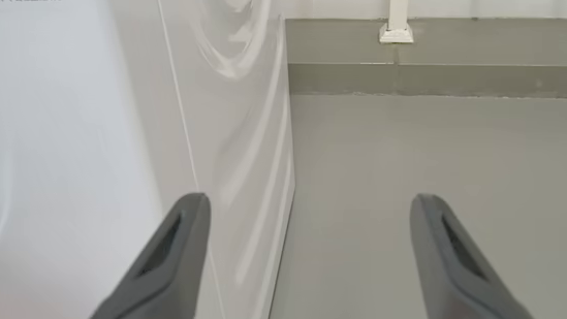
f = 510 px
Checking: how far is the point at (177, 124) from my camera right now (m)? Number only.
0.305
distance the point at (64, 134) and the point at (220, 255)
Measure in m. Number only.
0.176
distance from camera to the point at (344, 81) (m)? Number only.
1.135
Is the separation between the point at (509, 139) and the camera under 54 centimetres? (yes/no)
No.
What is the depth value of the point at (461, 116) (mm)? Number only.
1041
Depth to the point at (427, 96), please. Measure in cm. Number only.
111.6
